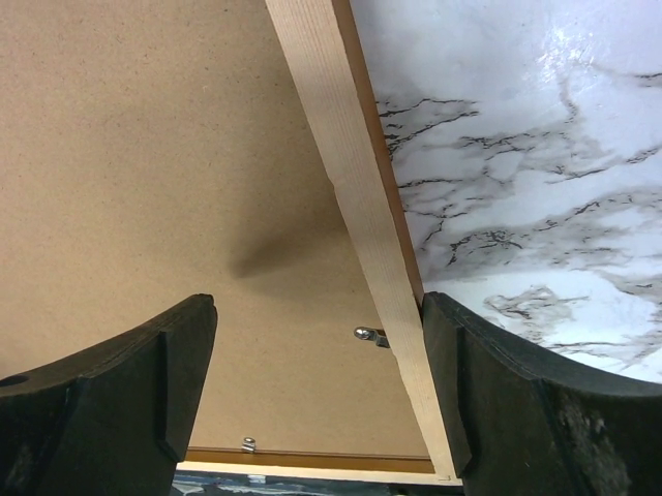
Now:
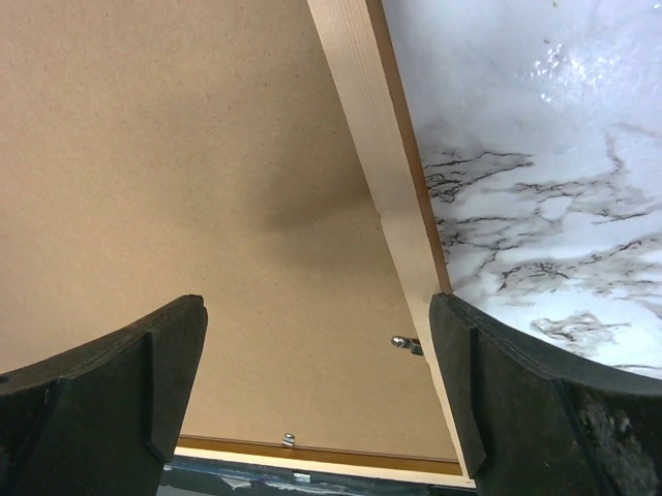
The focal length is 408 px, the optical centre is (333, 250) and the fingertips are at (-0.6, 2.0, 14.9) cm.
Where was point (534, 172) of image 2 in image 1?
[480, 122]
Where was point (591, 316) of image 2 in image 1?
[547, 291]
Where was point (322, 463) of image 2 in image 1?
[286, 467]
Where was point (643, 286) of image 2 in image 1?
[602, 254]
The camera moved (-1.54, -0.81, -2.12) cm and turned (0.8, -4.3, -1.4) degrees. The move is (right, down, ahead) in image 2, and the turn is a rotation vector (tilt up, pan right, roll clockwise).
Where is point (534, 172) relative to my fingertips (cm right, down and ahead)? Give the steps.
Same point in image 1: (480, 122)
Lens distortion: small
Corrected for the turn = (480, 122) rotated by (-0.8, 4.3, 1.4) degrees = (518, 128)
Disparity in y = 128 - 172 = -44 px
Pixels from centre = 128 - 250 = -122 px
Depth = (focal length × move down - pixels from centre × move ahead) / disparity = (408 × (-0.81) - (-122) × (-2.12)) / (-44) = (-330.48 - 258.64) / (-44) = -589.12 / (-44) = 13.4 cm
Right of the camera = (x - centre x) × depth / focal length = (534 - 333) × 13.4 / 408 = 6.6 cm
Down from the camera = (y - centre y) × depth / focal length = (172 - 250) × 13.4 / 408 = -2.6 cm
Offset = (right, down, depth) - fingertips = (6.6, -2.6, 13.4) - (-0.6, 2.0, 14.9) = (7.2, -4.6, -1.5) cm
Would closing now pinch that exact spot? no
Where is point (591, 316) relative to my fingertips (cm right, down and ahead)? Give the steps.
Same point in image 1: (547, 291)
Lens distortion: small, but there's too little parallax to triangulate reliably
Depth by eye ≈ 16.8 cm
Right of the camera ≈ 10.8 cm
Down from the camera ≈ 2.8 cm
Offset = (right, down, depth) - fingertips = (10.8, 2.8, 16.8) - (-0.6, 2.0, 14.9) = (11.4, 0.8, 1.9) cm
Would closing now pinch that exact spot? no
